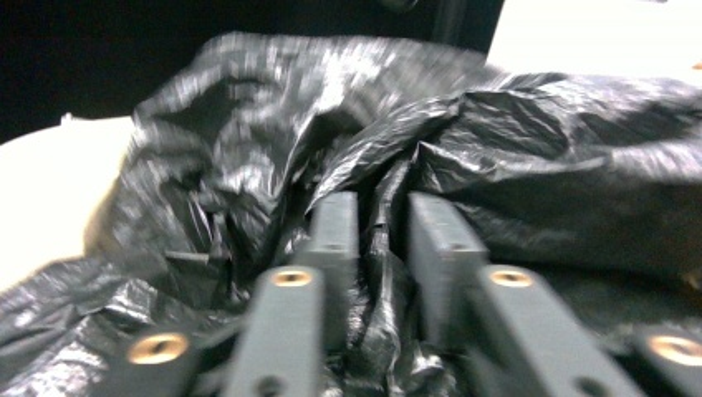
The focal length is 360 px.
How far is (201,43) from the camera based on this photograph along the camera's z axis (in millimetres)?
1167

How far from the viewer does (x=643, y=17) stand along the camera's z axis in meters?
1.15

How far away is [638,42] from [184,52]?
1.48 m

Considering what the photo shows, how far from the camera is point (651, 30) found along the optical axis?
3.737 feet

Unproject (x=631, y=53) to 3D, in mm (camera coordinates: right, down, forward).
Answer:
(943, -485, 1196)

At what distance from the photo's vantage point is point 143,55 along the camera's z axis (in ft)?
3.60

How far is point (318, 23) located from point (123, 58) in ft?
2.17

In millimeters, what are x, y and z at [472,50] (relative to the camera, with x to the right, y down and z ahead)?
(488, -589, 1425)

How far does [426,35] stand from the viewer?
1494mm

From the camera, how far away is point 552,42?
1406 mm

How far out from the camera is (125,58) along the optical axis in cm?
107.8

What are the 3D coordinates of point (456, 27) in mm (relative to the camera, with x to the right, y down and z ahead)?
(420, -677, 1417)

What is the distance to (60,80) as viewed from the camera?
1.03 meters

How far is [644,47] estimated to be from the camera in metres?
1.16
